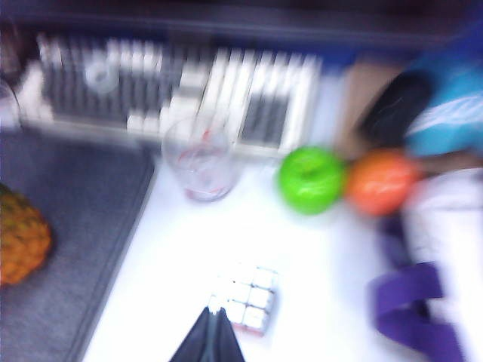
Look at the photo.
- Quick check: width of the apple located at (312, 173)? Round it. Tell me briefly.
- The real-world width of the apple located at (312, 173) is close to 8 centimeters.
